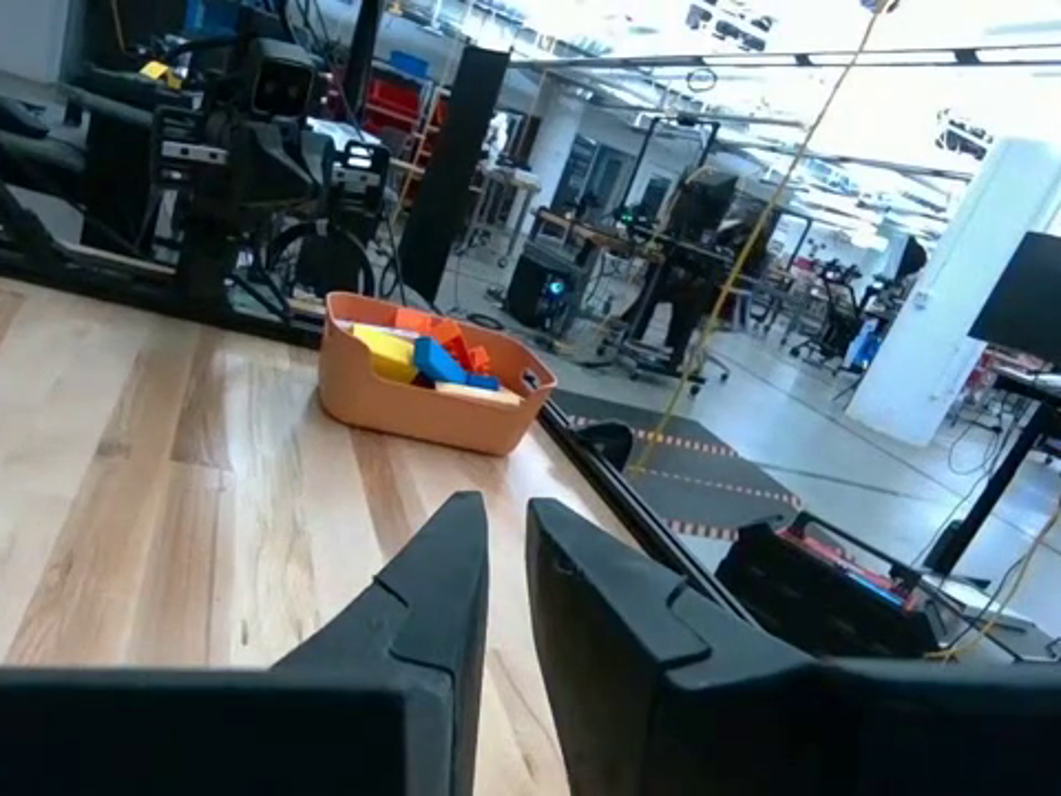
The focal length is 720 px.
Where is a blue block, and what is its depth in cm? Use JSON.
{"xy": [436, 363], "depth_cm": 59.9}
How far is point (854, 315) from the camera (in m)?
5.22
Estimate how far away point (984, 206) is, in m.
4.40
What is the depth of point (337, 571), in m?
0.41
